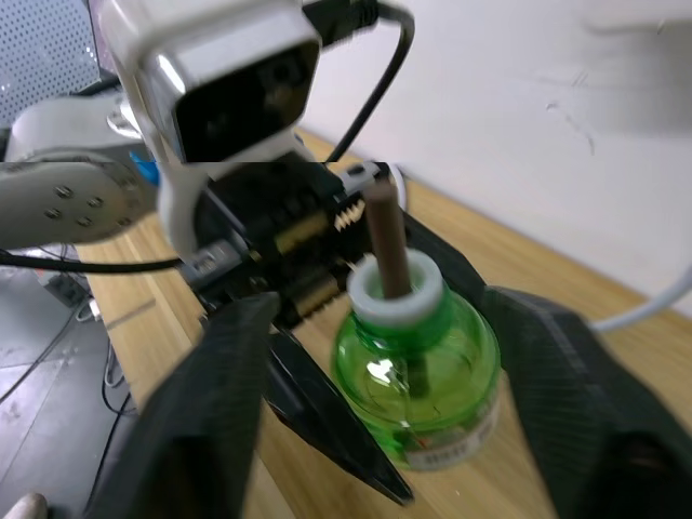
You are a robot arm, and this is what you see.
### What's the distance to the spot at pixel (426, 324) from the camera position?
roughly 10 cm

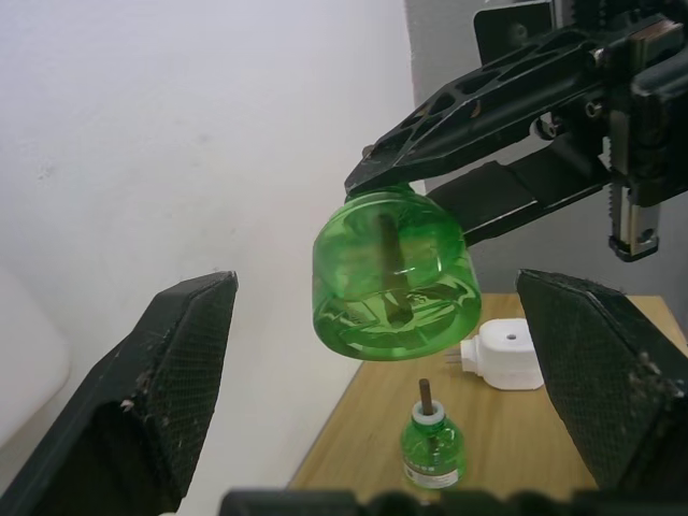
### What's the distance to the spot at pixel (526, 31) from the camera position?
roughly 15 cm

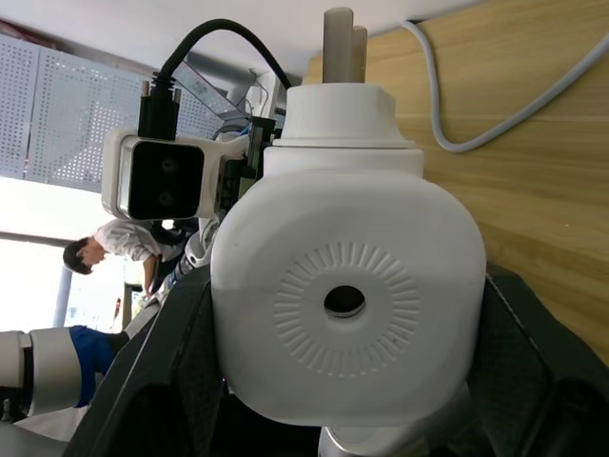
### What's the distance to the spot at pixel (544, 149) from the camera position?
roughly 25 cm

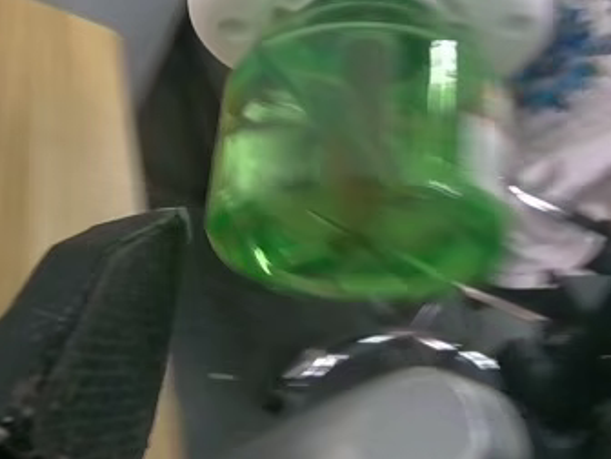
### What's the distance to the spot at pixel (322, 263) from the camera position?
roughly 10 cm

